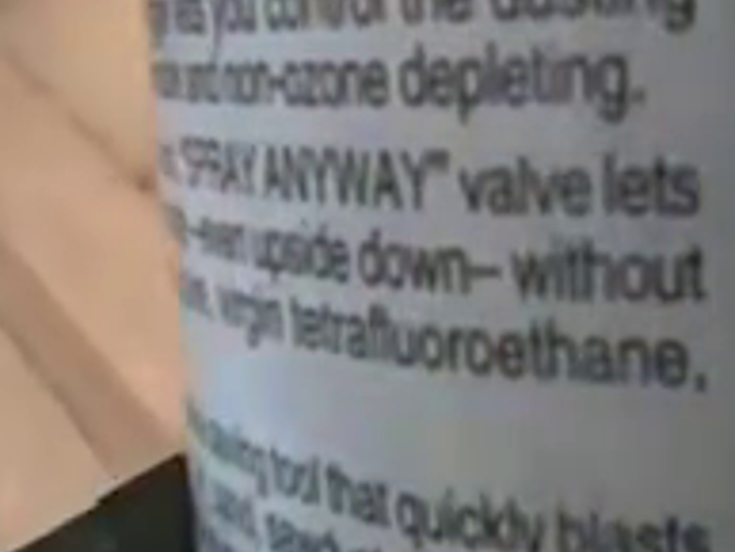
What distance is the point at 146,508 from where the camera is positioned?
0.08 metres

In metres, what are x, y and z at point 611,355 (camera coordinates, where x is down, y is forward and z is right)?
(0.003, 0.052, 0.010)

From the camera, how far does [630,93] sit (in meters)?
0.05

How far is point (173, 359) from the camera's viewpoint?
395 mm

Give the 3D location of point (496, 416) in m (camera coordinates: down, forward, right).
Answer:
(0.006, 0.055, 0.006)

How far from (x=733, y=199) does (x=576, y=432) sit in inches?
0.48

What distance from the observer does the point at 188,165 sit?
69 mm

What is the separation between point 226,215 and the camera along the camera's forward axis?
0.215 feet

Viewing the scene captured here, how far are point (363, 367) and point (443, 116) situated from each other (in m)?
0.01

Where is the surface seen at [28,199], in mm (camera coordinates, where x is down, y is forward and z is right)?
(-28, 473, -115)

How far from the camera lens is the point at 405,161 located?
5.5cm

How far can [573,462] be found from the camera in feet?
0.18

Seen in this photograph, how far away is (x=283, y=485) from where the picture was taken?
6.4 centimetres

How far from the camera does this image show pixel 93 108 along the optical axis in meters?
0.52
